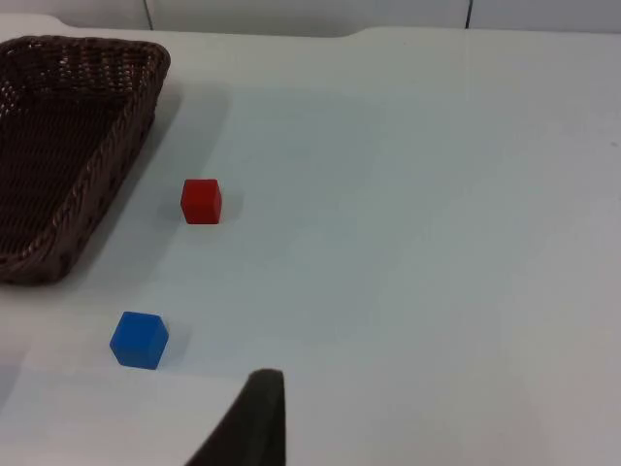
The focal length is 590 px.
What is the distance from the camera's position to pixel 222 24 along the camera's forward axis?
2.535 ft

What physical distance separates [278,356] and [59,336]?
173mm

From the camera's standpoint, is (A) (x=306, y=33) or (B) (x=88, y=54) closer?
(B) (x=88, y=54)

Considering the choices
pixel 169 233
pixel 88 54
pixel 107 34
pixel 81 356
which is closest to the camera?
pixel 81 356

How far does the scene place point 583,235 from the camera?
20.17 inches

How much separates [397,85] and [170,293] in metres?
0.35

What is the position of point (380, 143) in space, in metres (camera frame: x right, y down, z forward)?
(0.073, -0.108, 0.600)

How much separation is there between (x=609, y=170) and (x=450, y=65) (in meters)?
0.22

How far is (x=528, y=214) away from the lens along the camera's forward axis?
1.740 feet

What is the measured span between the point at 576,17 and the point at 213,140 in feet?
1.51

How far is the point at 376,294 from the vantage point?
0.48 metres

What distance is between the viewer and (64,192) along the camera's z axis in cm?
55.1

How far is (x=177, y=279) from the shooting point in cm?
49.6

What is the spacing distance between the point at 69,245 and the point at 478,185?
0.36 m

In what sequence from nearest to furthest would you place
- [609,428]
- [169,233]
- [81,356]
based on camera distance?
[609,428]
[81,356]
[169,233]

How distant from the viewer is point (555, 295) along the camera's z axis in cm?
47.2

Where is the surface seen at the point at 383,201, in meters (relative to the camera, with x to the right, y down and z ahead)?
(0.069, -0.045, 0.547)

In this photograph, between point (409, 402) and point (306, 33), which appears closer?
point (409, 402)

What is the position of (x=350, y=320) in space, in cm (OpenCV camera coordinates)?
(3.3, 5.6, 46.4)

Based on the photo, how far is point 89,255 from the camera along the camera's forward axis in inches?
20.29

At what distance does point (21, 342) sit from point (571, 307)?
42.8cm

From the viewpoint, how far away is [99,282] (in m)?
0.50

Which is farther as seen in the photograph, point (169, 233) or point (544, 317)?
point (169, 233)
